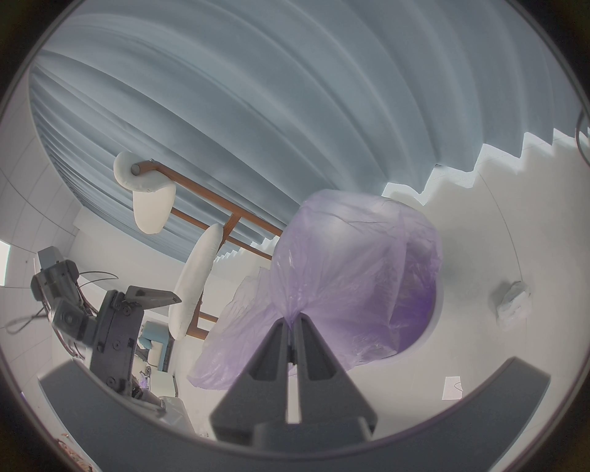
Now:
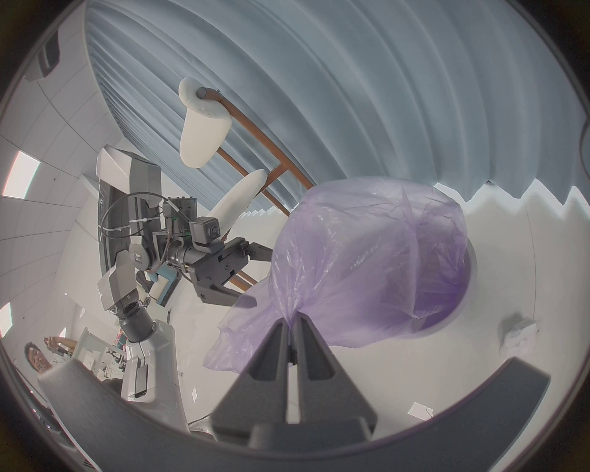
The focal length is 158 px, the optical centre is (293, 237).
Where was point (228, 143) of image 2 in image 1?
[182, 199]
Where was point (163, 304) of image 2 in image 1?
[165, 369]
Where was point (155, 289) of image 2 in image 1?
[152, 356]
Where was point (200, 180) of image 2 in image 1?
[169, 238]
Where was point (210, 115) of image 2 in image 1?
[150, 189]
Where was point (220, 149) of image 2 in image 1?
[174, 210]
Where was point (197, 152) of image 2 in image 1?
[151, 222]
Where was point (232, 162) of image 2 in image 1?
[189, 219]
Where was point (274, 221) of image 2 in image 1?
[247, 259]
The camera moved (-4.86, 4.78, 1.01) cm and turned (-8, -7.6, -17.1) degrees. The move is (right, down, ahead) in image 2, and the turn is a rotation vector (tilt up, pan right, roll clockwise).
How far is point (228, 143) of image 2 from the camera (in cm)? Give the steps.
In image 1: (182, 199)
Lens distortion: too large to triangulate
Depth: about 77.9 cm
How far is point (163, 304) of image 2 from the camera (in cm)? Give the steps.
In image 1: (165, 369)
Lens distortion: too large to triangulate
Depth: about 259.7 cm
